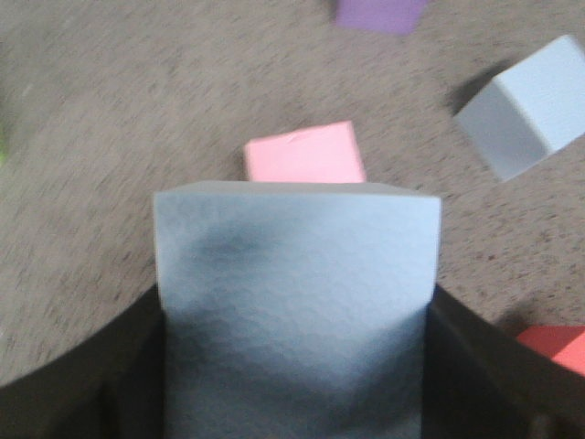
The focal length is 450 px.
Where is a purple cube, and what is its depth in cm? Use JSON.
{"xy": [380, 16], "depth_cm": 33.3}
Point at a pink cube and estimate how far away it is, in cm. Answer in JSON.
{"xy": [317, 155], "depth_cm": 25.8}
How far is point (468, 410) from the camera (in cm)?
7.7
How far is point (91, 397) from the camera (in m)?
0.064
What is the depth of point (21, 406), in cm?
6.2
